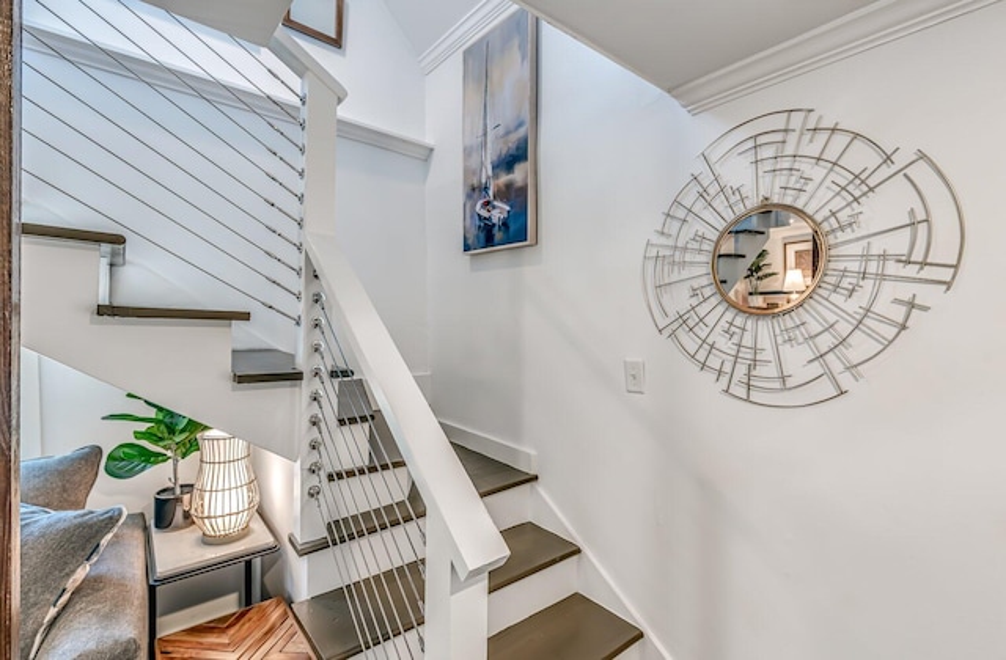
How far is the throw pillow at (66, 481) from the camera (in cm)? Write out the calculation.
Endpoints: (19, 475), (98, 475)
Physical size ≈ 26.2 cm
Apparent size = 98 − 19 = 79 px
Focal length ≈ 450 px
Depth = focal length × physical size ÷ apparent size = 450 × 26.2 ÷ 79 = 149.2 cm
